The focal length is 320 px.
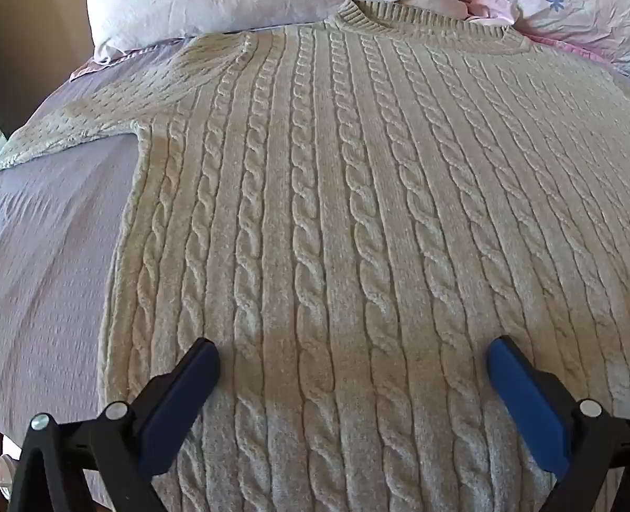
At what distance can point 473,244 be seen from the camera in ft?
0.445

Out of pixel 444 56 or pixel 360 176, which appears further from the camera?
pixel 444 56

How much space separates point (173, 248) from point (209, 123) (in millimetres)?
109

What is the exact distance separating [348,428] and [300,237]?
8.7 centimetres

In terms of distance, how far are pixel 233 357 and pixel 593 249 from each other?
0.599ft

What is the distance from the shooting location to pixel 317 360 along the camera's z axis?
0.120m

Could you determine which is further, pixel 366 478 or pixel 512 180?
pixel 512 180

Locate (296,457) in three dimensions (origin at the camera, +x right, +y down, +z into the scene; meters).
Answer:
(-0.009, 0.073, 0.101)

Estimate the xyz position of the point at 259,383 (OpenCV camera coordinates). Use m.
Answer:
(-0.023, 0.049, 0.118)

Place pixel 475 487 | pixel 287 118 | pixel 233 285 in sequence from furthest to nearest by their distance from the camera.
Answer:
pixel 287 118
pixel 233 285
pixel 475 487

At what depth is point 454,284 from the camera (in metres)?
0.127

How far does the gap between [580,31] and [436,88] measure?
12.29 inches

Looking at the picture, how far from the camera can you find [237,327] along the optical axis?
0.132 m

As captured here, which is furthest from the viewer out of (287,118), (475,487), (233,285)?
(287,118)

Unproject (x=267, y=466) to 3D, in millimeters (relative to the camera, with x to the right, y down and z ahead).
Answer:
(-20, 77, 101)

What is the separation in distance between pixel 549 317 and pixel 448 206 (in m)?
0.073

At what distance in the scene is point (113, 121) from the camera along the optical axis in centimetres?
25.1

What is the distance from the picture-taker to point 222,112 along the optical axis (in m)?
0.222

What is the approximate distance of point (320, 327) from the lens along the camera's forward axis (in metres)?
0.127

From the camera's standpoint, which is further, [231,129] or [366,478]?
[231,129]

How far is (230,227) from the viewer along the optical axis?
0.160 m

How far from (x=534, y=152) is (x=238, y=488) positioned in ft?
0.775

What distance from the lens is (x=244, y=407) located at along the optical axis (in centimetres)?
11.4
